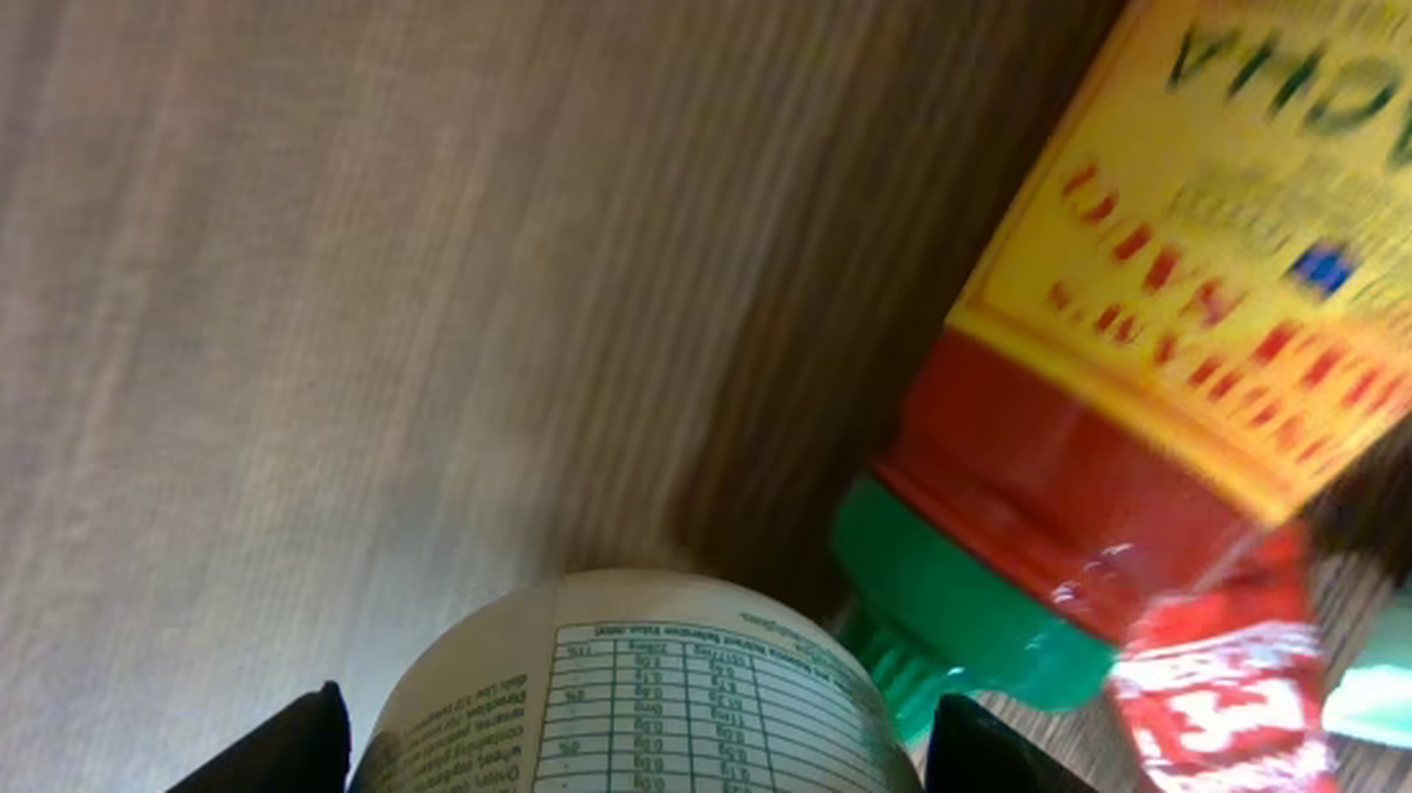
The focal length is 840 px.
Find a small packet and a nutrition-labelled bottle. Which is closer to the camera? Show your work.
Small packet: pixel (1215, 681), depth ≈ 12.9 cm
Nutrition-labelled bottle: pixel (1207, 316), depth ≈ 9.5 cm
Compare the depths: 9.5 < 12.9
Answer: nutrition-labelled bottle
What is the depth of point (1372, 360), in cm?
9.2
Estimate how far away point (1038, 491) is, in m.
0.102
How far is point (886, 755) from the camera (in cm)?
8.0
